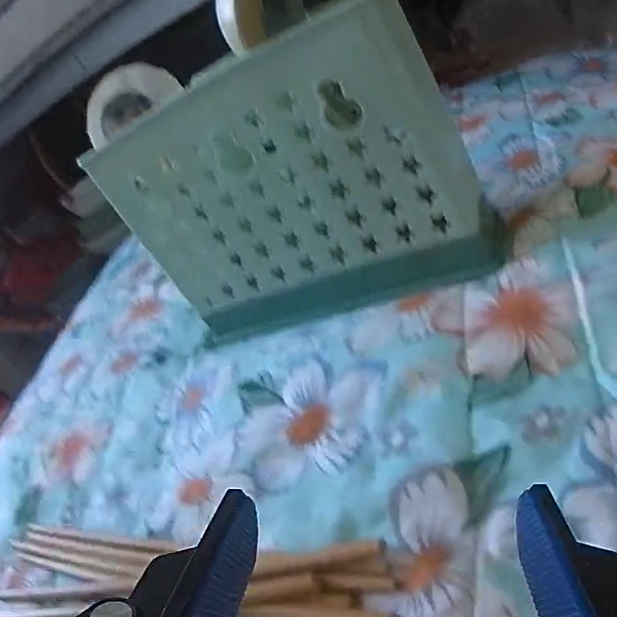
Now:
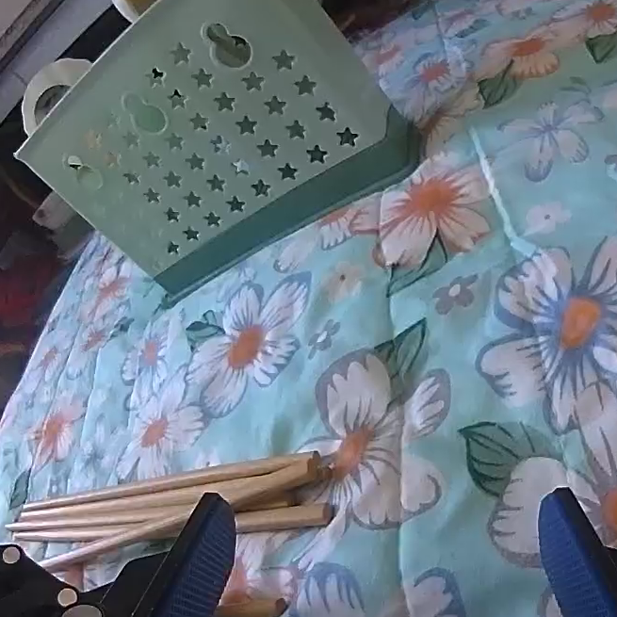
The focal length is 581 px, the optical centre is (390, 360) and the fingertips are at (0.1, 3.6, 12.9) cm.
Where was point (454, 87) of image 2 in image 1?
[545, 183]
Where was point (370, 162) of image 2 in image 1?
[458, 252]
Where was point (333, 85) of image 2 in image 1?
[437, 168]
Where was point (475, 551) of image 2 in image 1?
out of view
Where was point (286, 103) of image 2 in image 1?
[386, 176]
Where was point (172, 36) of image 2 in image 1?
[281, 82]
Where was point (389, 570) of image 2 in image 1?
out of view
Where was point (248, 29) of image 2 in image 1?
[364, 95]
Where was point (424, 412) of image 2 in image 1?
[501, 540]
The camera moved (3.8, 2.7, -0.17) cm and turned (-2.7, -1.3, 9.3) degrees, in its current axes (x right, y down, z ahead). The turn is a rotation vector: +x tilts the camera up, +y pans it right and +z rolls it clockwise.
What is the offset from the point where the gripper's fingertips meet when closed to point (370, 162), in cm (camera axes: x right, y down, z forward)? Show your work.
In image 1: (458, 252)
Lens distortion: small
With the camera's turn undone = (458, 252) rotated by (2.7, 1.3, -9.3) degrees = (451, 212)
Parallax in x = 451 - 370 = 81 px
Pixels from centre = 451 - 390 = 61 px
Depth = (focal length * move right - pixels from centre * move ahead) / parallax = (581 * 3.8 - 61 * (-0.17)) / 81 = (2207.8 - (-10.37)) / 81 = 2218.17 / 81 = 27.4 cm
Right of the camera: about -1.0 cm
Down from the camera: about -9.7 cm
From the fingertips = (right, down, depth) - fingertips = (-1.0, -9.7, 27.4) - (0.1, 3.6, 12.9) = (-1.1, -13.3, 14.5) cm
Between the fingers? no
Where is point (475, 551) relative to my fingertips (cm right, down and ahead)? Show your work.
In image 1: out of view, so can't triangulate
Depth by eye: about 14.8 cm
Right of the camera: about 2.3 cm
Down from the camera: about 5.1 cm
From the fingertips = (right, down, depth) - fingertips = (2.3, 5.1, 14.8) - (0.1, 3.6, 12.9) = (2.2, 1.5, 1.9) cm
Between the fingers? no
